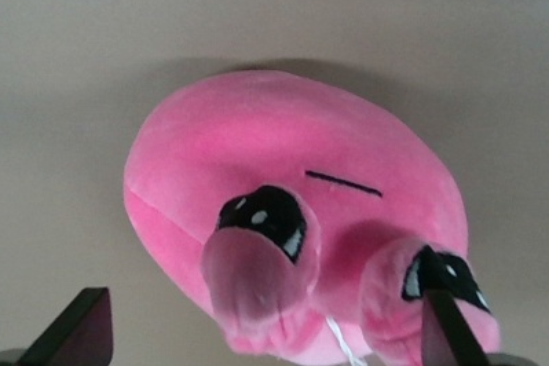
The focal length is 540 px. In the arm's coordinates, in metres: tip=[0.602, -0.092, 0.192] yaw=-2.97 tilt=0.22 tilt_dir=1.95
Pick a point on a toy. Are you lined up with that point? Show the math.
Toy: pixel (291, 204)
Spot straight below the gripper: (266, 310)
Offset right in the picture ≈ 0.010 m
Offset up in the picture ≈ 0.021 m
Picture right, in the arm's axes = (cos(yaw), sin(yaw)) = (cos(-2.97), sin(-2.97)) = (-0.985, -0.171)
Picture up, in the arm's axes = (-sin(yaw), cos(yaw)) = (0.171, -0.985)
Move = offset right × picture right + offset up × picture up = 0.010 × (-0.985, -0.171) + 0.021 × (0.171, -0.985) = (-0.006, -0.022) m
New position = tip + move = (0.602, -0.092) + (-0.006, -0.022) = (0.596, -0.114) m
Distance to move = √((-0.006)² + (-0.022)²) = 0.023 m
Lined up (within 0.02 m)? 0.023 ≥ 0.02, so no
